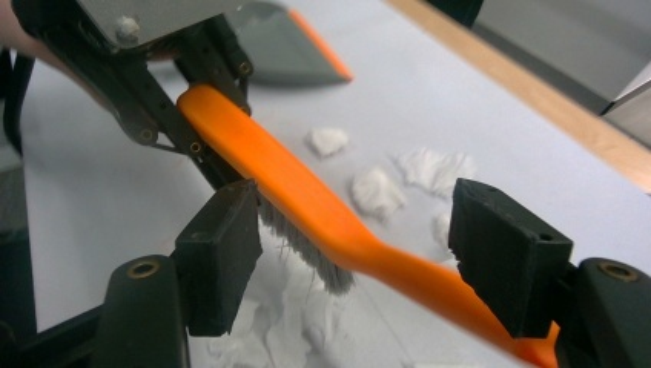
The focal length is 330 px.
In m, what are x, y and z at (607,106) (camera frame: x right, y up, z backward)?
(1.238, 0.338, -1.452)

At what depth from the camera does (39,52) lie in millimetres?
120

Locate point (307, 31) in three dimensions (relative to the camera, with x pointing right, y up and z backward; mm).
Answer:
(-23, 205, -449)

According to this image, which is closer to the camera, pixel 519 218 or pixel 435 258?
pixel 519 218

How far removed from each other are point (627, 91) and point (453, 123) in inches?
67.06

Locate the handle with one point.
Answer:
(429,279)

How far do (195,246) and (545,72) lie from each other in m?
2.059

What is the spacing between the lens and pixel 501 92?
0.406m

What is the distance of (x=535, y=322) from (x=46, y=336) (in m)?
0.096

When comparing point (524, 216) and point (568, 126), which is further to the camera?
point (568, 126)

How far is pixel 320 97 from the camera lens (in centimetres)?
37.5

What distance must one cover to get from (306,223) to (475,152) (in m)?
0.271

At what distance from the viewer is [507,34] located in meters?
1.849

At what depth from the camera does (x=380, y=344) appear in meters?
0.222

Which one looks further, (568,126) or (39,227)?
(568,126)

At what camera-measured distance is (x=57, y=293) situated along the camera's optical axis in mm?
226

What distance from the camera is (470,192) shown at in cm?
9.0

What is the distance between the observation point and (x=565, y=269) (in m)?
0.068
